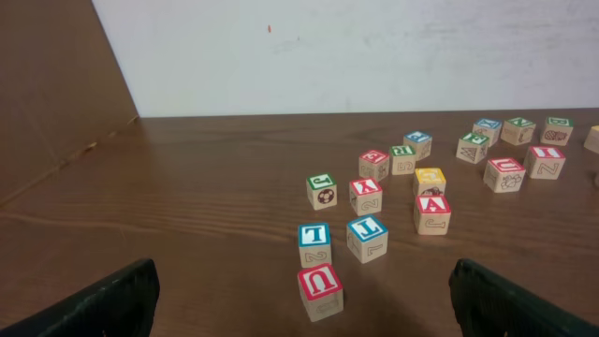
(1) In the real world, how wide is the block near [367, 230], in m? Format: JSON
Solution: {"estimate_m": 0.042}
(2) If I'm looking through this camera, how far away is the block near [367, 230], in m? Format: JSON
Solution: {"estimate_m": 0.293}
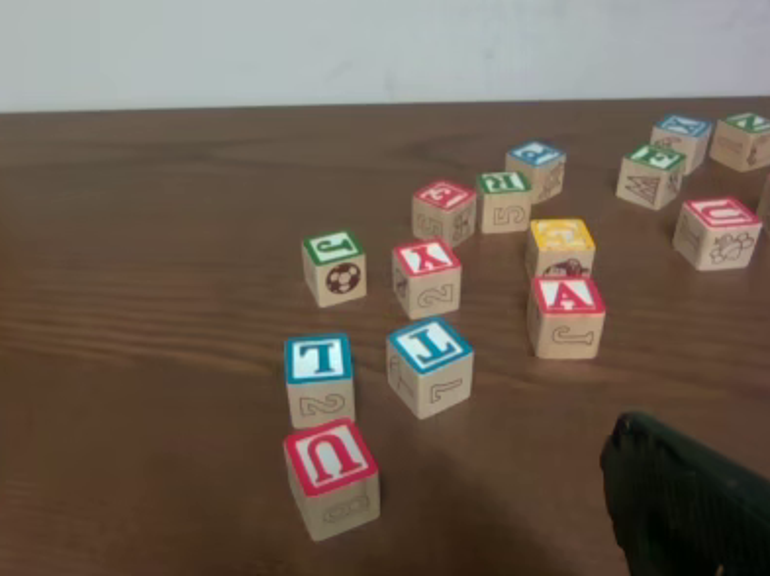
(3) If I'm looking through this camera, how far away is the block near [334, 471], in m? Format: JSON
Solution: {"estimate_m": 0.245}
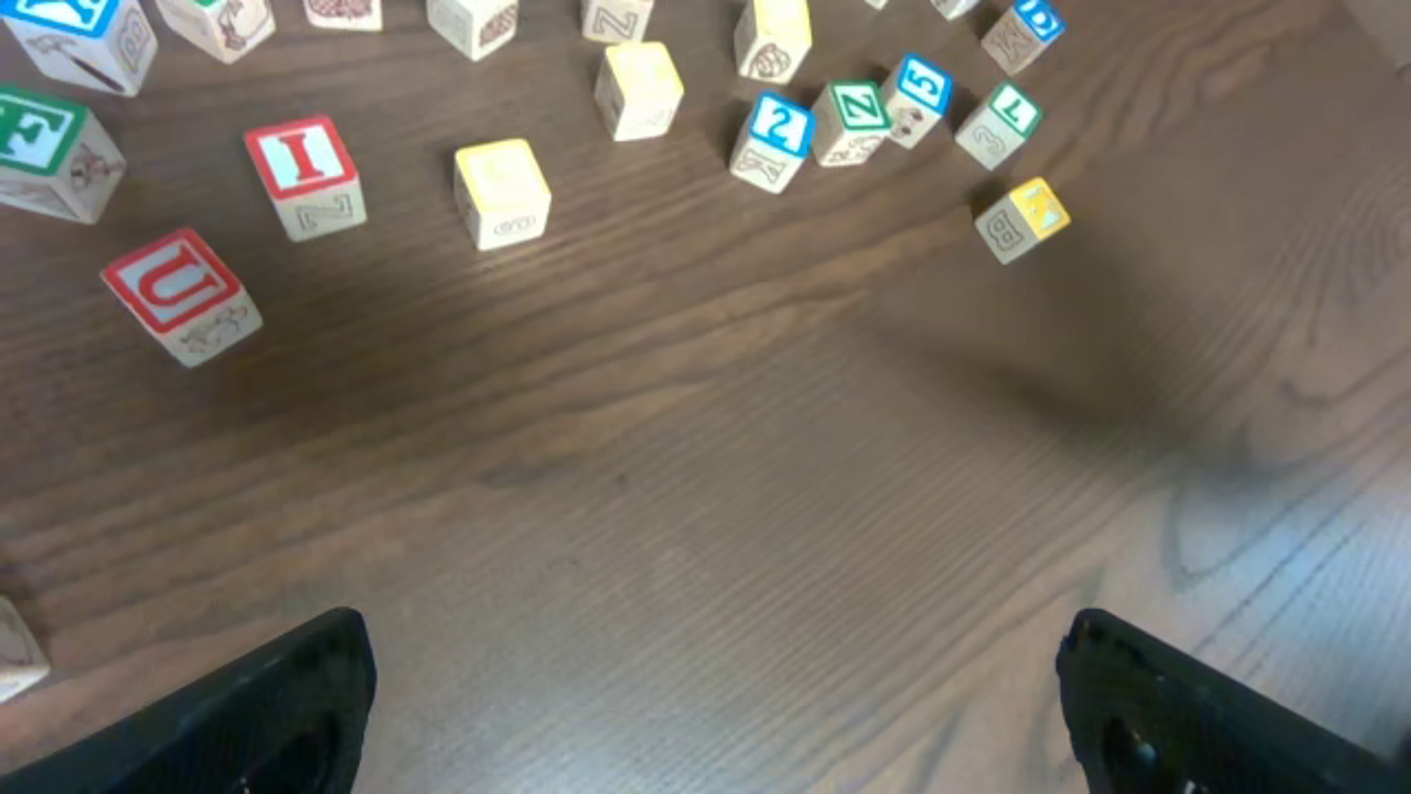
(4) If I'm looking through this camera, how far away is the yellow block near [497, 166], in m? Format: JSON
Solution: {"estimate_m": 0.284}
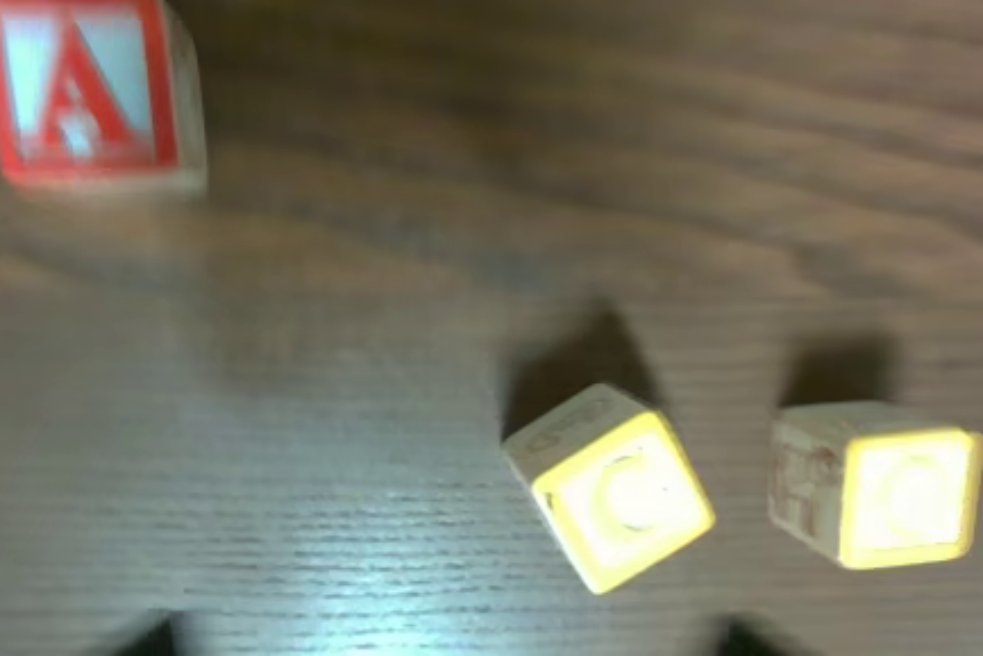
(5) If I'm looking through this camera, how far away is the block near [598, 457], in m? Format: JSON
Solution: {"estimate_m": 0.149}
